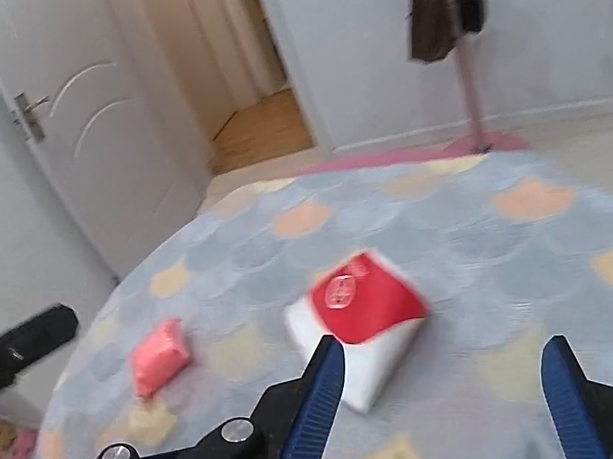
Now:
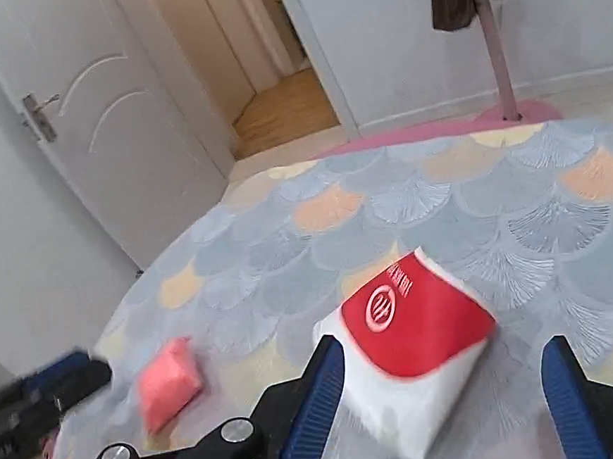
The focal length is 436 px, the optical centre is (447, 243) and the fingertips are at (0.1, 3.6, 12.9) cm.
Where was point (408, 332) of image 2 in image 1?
[359, 309]
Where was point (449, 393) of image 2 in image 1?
[389, 356]
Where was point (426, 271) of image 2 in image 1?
[377, 266]
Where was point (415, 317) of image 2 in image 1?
[365, 298]
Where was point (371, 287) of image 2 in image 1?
[332, 277]
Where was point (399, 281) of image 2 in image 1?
[355, 271]
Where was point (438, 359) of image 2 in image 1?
[381, 328]
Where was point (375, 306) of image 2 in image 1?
[334, 291]
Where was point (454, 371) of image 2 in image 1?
[394, 339]
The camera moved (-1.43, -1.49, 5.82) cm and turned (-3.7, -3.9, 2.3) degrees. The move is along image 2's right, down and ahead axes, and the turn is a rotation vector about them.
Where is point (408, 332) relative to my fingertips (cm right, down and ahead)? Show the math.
Match in image 1: (359, 309)
Lens distortion: small
With the camera's turn undone = (359, 309) rotated by (3.7, 3.9, -2.3) degrees = (392, 283)
Parallax in y = 283 - 332 = -49 px
Pixels from centre = 283 - 243 = 40 px
Depth = (focal length × move down - pixels from centre × move ahead) / parallax = (436 × (-1.49) - 40 × 5.82) / (-49) = (-649.64 - 232.8) / (-49) = -882.44 / (-49) = 18.0 cm
Right of the camera = (x - centre x) × depth / focal length = (408 - 447) × 18.0 / 436 = -1.6 cm
Down from the camera = (y - centre y) × depth / focal length = (332 - 243) × 18.0 / 436 = 3.7 cm
From the fingertips = (right, down, depth) - fingertips = (-1.6, 3.7, 18.0) - (0.1, 3.6, 12.9) = (-1.7, 0.1, 5.1) cm
Between the fingers? no
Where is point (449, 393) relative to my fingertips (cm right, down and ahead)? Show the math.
Match in image 1: (389, 356)
Lens distortion: small
With the camera's turn undone = (389, 356) rotated by (3.7, 3.9, -2.3) degrees = (424, 327)
Parallax in y = 327 - 393 = -66 px
Pixels from centre = 327 - 243 = 84 px
Depth = (focal length × move down - pixels from centre × move ahead) / parallax = (436 × (-1.49) - 84 × 5.82) / (-66) = (-649.64 - 488.88) / (-66) = -1138.52 / (-66) = 17.3 cm
Right of the camera ≈ 0.1 cm
Down from the camera ≈ 6.3 cm
From the fingertips = (right, down, depth) - fingertips = (0.1, 6.3, 17.3) - (0.1, 3.6, 12.9) = (0.0, 2.7, 4.4) cm
Between the fingers? no
